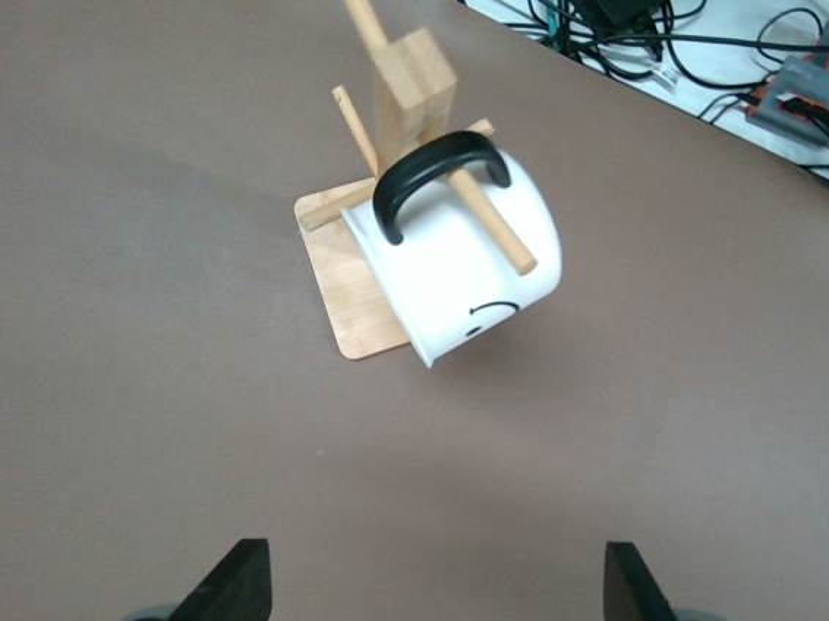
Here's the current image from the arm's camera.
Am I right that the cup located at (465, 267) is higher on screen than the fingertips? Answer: Yes.
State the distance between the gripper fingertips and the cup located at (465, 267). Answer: About 14.9 centimeters.
